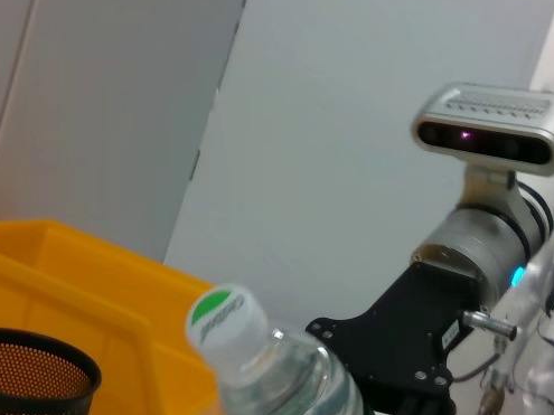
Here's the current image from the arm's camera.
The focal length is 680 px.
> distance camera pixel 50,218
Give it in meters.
0.641 meters or so.
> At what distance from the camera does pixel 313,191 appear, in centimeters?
About 90.9 centimeters.
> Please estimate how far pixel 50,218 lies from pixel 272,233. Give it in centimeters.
My estimate is 34.9 centimeters.
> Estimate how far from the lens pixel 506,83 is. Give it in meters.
I'd estimate 0.885 meters.
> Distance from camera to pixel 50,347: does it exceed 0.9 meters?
Nope
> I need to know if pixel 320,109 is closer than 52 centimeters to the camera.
Nope
